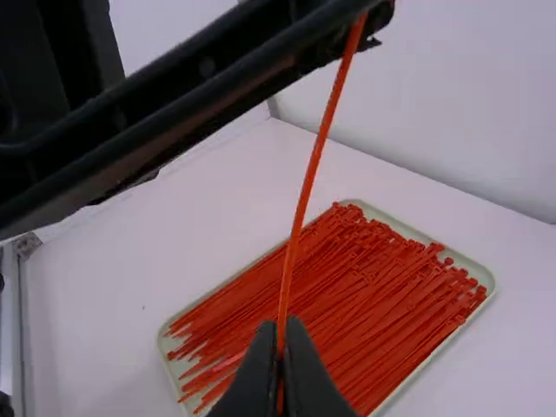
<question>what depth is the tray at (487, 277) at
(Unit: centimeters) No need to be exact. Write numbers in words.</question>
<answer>forty-one centimetres</answer>
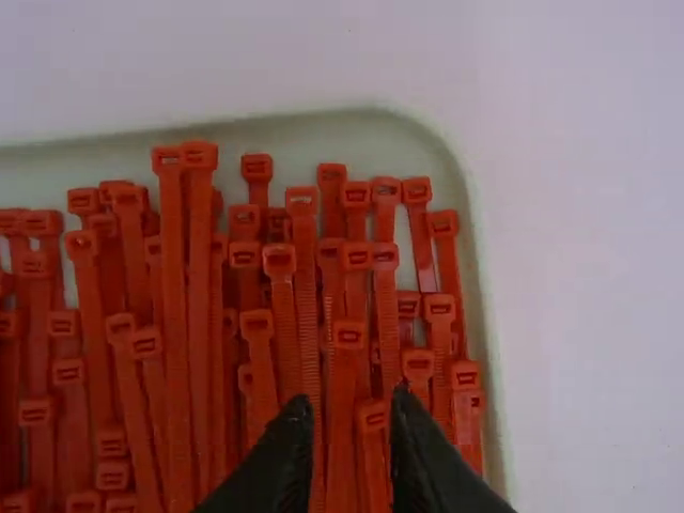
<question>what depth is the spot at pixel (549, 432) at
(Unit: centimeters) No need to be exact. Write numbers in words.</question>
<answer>fourteen centimetres</answer>
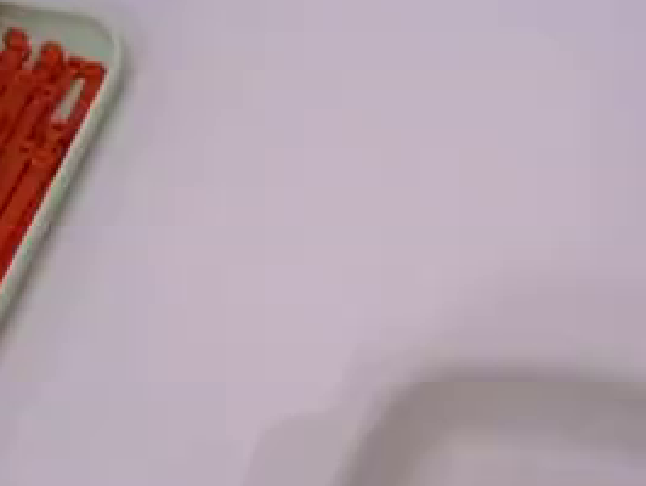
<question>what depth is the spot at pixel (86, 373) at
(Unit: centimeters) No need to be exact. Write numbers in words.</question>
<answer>thirty-six centimetres</answer>
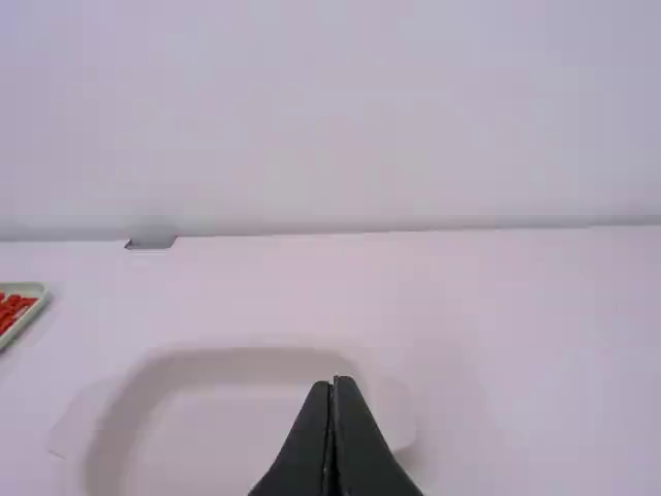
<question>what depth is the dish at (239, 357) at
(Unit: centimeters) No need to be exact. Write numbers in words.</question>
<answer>thirty-four centimetres</answer>
